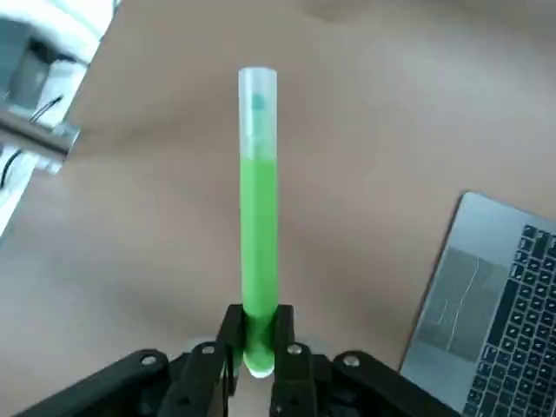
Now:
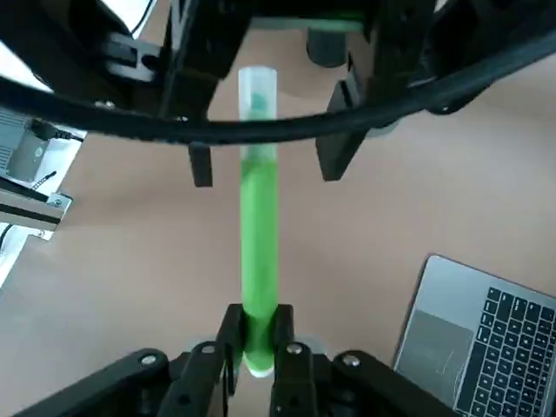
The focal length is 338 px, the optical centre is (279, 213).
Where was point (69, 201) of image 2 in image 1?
[77, 132]
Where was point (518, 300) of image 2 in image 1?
[554, 237]
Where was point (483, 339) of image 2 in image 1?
[516, 276]
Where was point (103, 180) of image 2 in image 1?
[114, 109]
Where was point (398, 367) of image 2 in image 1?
[429, 303]
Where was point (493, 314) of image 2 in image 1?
[528, 251]
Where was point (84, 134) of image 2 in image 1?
[90, 57]
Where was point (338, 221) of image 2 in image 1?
[369, 156]
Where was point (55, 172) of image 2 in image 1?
[60, 97]
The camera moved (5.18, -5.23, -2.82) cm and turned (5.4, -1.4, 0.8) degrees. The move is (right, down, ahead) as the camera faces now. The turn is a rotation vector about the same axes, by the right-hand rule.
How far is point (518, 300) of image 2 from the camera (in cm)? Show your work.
Match in image 1: (554, 237)
Lens distortion: small
Without the rotation = (554, 237) rotated by (-5.4, 1.4, -0.8) degrees = (572, 266)
Shift in x = 572 − 518 = 54 px
Pixels from centre = 572 − 279 = 293 px
Depth = (focal length × move right − pixels from centre × move ahead) / shift = (338 × 5.18 − 293 × (-2.82)) / 54 = (1750.84 − (-826.26)) / 54 = 2577.1 / 54 = 47.7 cm
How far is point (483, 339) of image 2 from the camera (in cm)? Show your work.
Match in image 1: (516, 276)
Lens distortion: small
Without the rotation = (516, 276) rotated by (-5.4, 1.4, -0.8) degrees = (535, 308)
Shift in x = 535 − 483 = 52 px
Pixels from centre = 535 − 279 = 256 px
Depth = (focal length × move right − pixels from centre × move ahead) / shift = (338 × 5.18 − 256 × (-2.82)) / 52 = (1750.84 − (-721.92)) / 52 = 2472.76 / 52 = 47.6 cm
